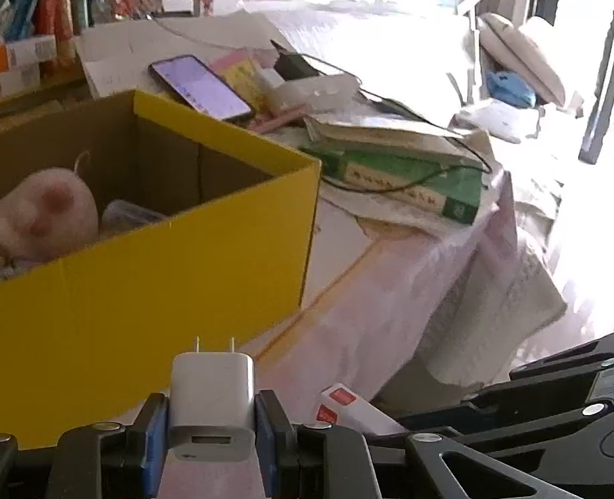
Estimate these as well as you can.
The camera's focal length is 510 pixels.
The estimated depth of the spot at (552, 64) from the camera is 2.71 m.
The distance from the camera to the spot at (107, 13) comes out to 0.75 m.
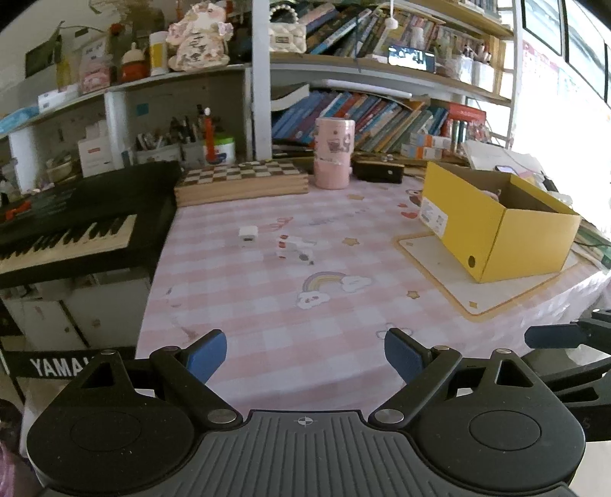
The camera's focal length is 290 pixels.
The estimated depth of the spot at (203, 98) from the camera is 0.78 m.
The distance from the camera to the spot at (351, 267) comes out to 0.38 m.
